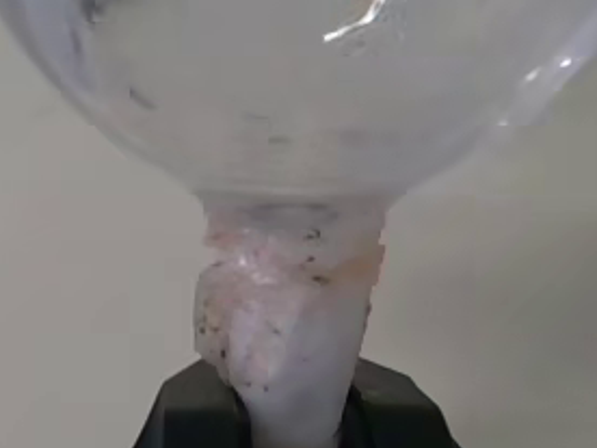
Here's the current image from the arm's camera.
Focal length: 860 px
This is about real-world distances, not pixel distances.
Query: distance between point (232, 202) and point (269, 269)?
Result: approx. 0.8 cm
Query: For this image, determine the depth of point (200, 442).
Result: approx. 6.9 cm
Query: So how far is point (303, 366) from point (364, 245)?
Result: approx. 1.2 cm
